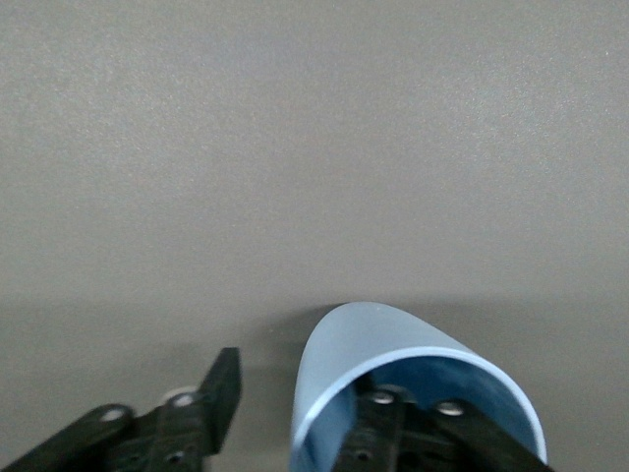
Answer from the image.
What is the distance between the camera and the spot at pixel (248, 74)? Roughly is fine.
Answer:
Approximately 20 cm
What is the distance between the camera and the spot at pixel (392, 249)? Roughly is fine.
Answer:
Approximately 21 cm
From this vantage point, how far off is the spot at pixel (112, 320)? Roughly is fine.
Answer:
Approximately 20 cm
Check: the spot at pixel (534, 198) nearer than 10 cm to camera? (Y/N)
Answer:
N
